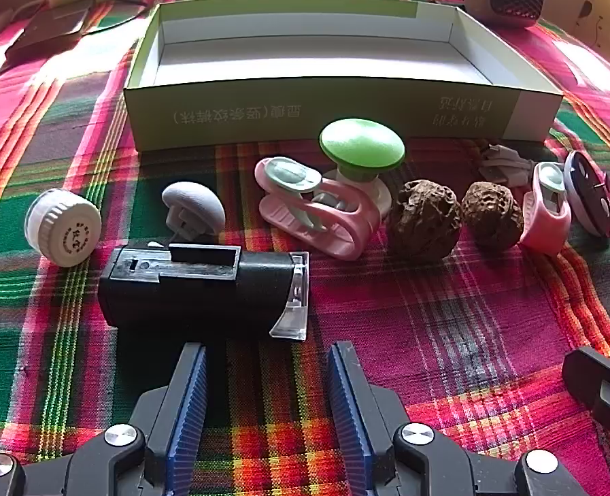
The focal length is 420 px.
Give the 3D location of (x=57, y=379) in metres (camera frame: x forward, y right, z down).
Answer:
(0.116, -0.081, 0.044)

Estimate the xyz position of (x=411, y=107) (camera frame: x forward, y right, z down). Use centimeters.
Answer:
(19.6, 5.4, -7.0)

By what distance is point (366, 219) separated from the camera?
0.147m

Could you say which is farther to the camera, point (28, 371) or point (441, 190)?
point (441, 190)

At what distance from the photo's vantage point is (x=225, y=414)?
11.6 centimetres

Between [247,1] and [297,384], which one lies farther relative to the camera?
[247,1]

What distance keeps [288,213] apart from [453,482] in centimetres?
12.1

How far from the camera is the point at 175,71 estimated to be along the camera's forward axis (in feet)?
0.816

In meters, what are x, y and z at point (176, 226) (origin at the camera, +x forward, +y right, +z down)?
(0.147, -0.047, -0.008)

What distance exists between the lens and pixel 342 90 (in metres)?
0.183

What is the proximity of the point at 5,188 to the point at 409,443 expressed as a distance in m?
0.212

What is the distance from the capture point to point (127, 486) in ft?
0.210

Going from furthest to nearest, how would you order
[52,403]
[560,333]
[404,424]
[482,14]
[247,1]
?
[482,14] → [247,1] → [560,333] → [52,403] → [404,424]

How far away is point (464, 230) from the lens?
17.2cm

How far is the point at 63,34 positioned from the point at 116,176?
217mm

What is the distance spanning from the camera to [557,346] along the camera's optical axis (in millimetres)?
137

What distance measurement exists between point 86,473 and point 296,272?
8.1cm

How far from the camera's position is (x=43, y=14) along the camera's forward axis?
352mm

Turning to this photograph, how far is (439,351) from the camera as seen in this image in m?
0.134

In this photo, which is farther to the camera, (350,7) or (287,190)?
(350,7)

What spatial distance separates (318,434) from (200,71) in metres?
0.228

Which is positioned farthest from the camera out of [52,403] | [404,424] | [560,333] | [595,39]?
[595,39]

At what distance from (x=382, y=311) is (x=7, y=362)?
0.135 m
